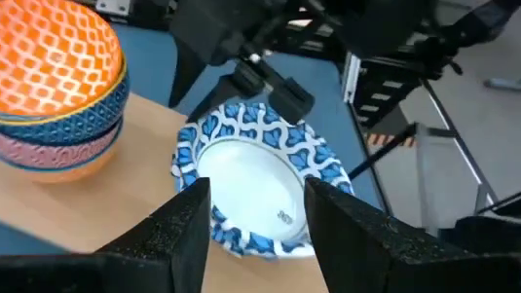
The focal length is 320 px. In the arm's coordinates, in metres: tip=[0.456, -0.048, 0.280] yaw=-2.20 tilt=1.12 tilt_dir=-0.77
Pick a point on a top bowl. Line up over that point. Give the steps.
Top bowl: at (33, 59)
Spot straight below the gripper: below the image
Error right in the image ≈ -0.140 m
Error up in the image ≈ 0.139 m
Image right, in the arm's axes = (cos(yaw), sin(yaw)) = (cos(-2.20), sin(-2.20)) = (-0.589, -0.808)
Image up, in the arm's axes = (-sin(yaw), cos(yaw)) = (0.808, -0.589)
Move = error right × image right + error up × image up = -0.140 × (-0.589, -0.808) + 0.139 × (0.808, -0.589) = (0.195, 0.031) m
Target = tip + move = (0.456, -0.048) + (0.195, 0.031) = (0.651, -0.017) m
Distance to move = √(0.195² + 0.031²) = 0.197 m
Lined up before the move (within 0.02 m)? 0.197 ≥ 0.02, so no
